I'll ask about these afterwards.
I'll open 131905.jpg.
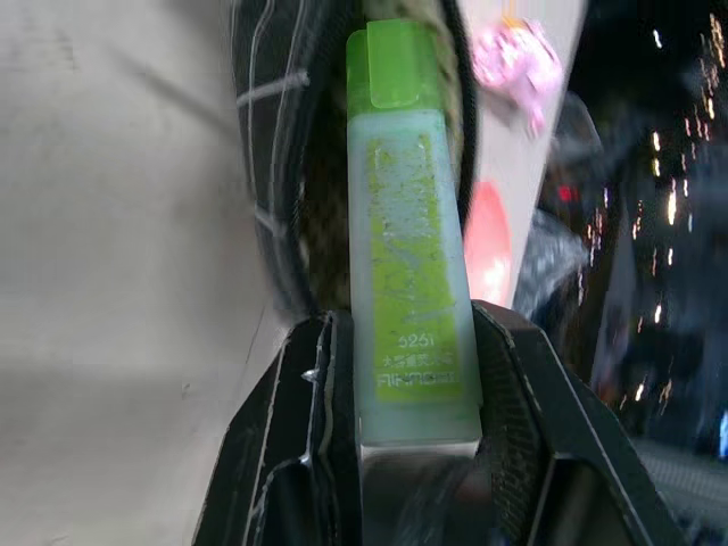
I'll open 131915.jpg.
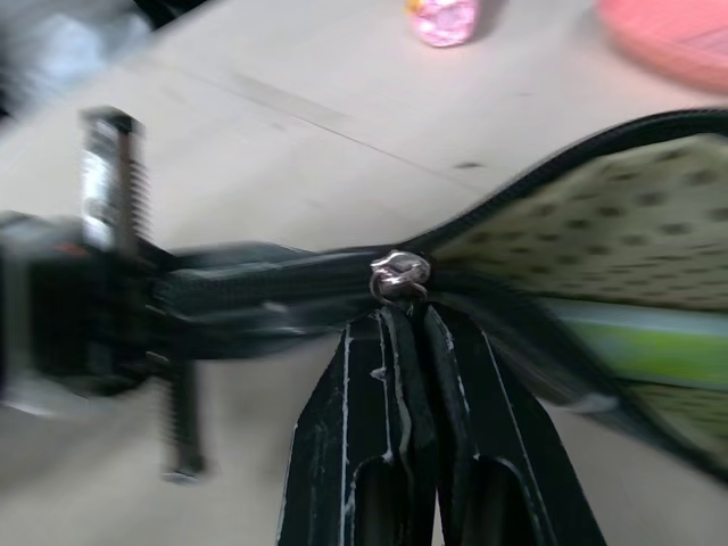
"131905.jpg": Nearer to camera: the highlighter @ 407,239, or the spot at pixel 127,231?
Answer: the highlighter @ 407,239
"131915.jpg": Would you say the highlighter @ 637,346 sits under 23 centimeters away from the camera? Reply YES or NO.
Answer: YES
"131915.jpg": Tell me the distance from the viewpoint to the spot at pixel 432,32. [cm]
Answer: ~33.0 centimeters
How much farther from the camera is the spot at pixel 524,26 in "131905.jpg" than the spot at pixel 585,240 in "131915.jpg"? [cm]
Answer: 28.3 centimeters
